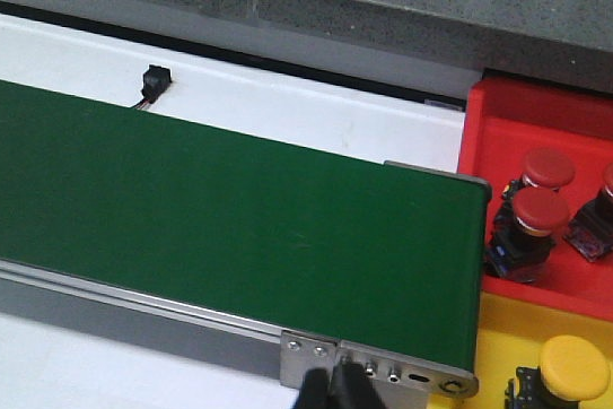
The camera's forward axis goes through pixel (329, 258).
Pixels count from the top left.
- What is the camera-relative position of the red button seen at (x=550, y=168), in cm, with the axes x forward, y left, z up?
= (39.7, -15.7, 6.3)
